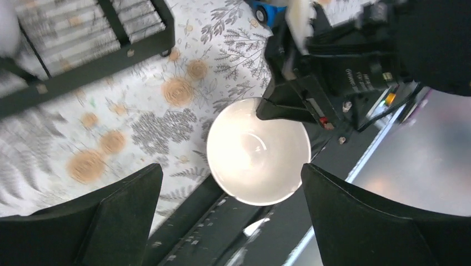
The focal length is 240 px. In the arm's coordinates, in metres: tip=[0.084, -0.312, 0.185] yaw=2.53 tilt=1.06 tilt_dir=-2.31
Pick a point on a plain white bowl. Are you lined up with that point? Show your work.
Plain white bowl: pixel (259, 149)
Going straight down, the gripper lands at: (212, 170)
Error right in the picture ≈ 0.065 m
Error up in the picture ≈ 0.029 m
Picture right, in the arm's axes = (cos(yaw), sin(yaw)) = (cos(2.53), sin(2.53)) = (-0.819, 0.574)
Picture up, in the arm's axes = (-sin(yaw), cos(yaw)) = (-0.574, -0.819)
Move = error right * picture right + error up * picture up = 0.065 * (-0.819, 0.574) + 0.029 * (-0.574, -0.819) = (-0.070, 0.014) m
Goal = tip + move = (0.084, -0.312) + (-0.070, 0.014) = (0.014, -0.298) m
Distance to move = sqrt((-0.070)^2 + 0.014^2) = 0.071 m
Lined up (within 0.02 m)? 0.071 >= 0.02, so no
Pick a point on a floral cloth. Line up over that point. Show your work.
Floral cloth: pixel (131, 122)
Going straight down, the gripper lands at: (212, 170)
Error right in the picture ≈ -0.096 m
Error up in the picture ≈ 0.062 m
Picture right, in the arm's axes = (cos(yaw), sin(yaw)) = (cos(2.53), sin(2.53)) = (-0.819, 0.574)
Picture up, in the arm's axes = (-sin(yaw), cos(yaw)) = (-0.574, -0.819)
Move = error right * picture right + error up * picture up = -0.096 * (-0.819, 0.574) + 0.062 * (-0.574, -0.819) = (0.043, -0.106) m
Goal = tip + move = (0.084, -0.312) + (0.043, -0.106) = (0.127, -0.418) m
Distance to move = sqrt(0.043^2 + (-0.106)^2) = 0.114 m
Lined up to begin with (within 0.02 m)? 0.114 >= 0.02, so no
